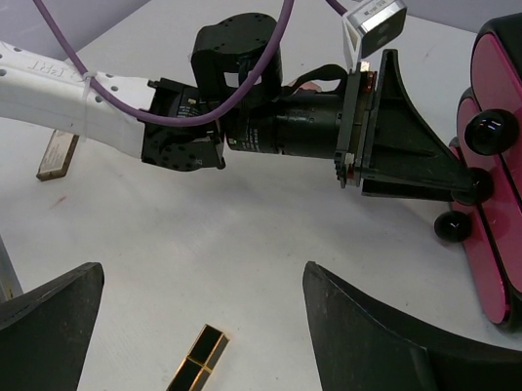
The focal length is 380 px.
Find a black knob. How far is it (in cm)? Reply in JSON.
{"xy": [493, 132], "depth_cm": 24.6}
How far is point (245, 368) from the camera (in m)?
0.370
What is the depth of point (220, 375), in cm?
37.3
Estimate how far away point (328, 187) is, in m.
0.455
